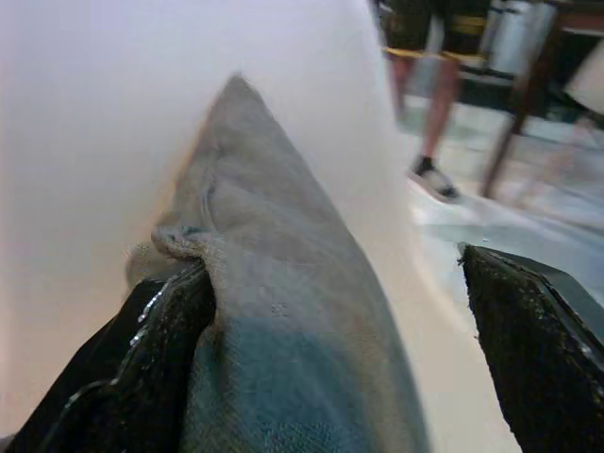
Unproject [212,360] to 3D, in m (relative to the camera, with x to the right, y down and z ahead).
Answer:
(-0.020, 0.030, 0.084)

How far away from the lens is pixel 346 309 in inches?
5.27

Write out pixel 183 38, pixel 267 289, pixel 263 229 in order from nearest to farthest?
pixel 267 289 < pixel 263 229 < pixel 183 38

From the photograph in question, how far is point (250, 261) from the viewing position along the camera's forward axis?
10.9 cm

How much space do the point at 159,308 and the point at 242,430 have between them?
0.030 meters

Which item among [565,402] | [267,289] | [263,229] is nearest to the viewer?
[565,402]

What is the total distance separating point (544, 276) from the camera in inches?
2.93

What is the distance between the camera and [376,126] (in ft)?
1.242

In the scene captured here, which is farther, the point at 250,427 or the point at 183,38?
the point at 183,38

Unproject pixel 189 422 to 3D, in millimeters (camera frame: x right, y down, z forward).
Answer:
(-23, 39, 76)

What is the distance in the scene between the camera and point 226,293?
0.303ft

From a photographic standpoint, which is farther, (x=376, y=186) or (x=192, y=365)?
(x=376, y=186)

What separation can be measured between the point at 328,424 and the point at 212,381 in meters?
0.030

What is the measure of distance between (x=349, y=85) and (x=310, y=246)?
0.844 feet

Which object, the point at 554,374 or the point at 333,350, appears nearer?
the point at 554,374

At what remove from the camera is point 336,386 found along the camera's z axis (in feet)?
0.343

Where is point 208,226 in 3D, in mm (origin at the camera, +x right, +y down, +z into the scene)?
(-35, 0, 141)

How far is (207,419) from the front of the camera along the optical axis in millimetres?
77

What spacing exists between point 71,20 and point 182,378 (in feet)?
1.003

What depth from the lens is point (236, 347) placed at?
0.284ft

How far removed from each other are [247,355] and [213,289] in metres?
0.017

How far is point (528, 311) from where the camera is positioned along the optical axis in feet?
0.241

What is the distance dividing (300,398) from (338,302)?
0.047 metres
